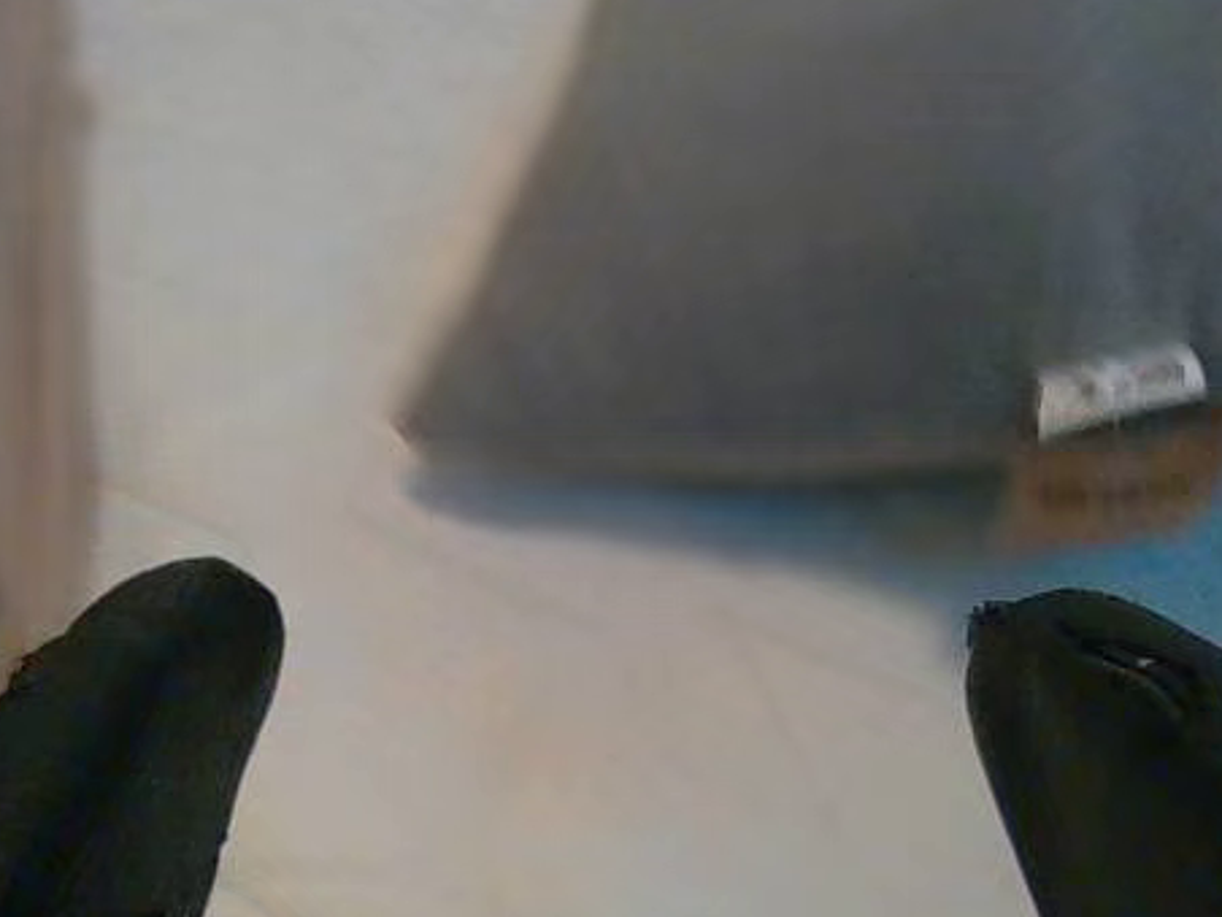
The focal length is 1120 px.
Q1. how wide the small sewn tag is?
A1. 14 mm

